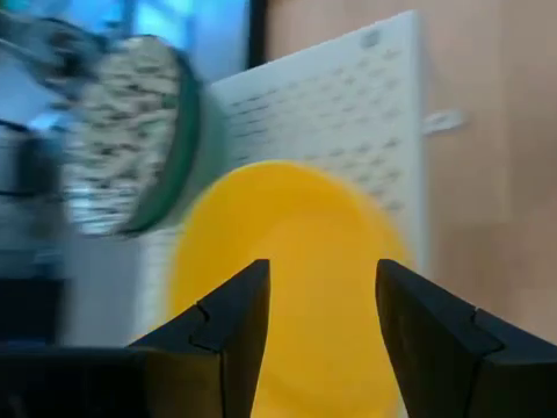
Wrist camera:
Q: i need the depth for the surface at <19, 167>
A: About 282.5 centimeters.
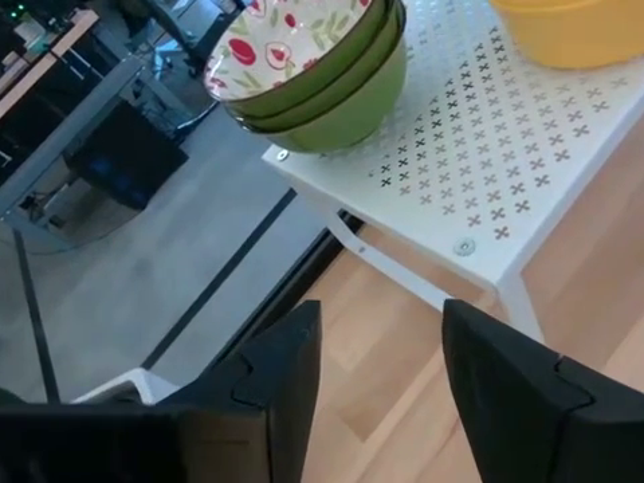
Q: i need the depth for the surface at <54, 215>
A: About 302.5 centimeters.
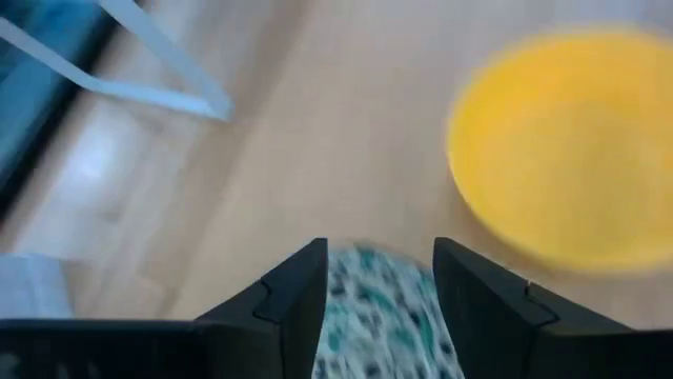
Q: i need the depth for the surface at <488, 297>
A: About 6.7 centimeters.
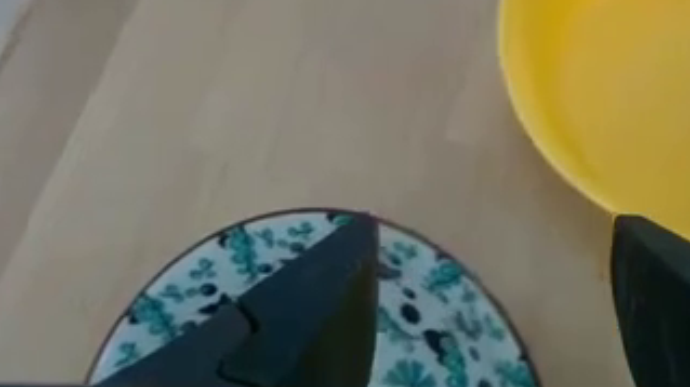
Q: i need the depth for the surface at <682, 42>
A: About 21.5 centimeters.
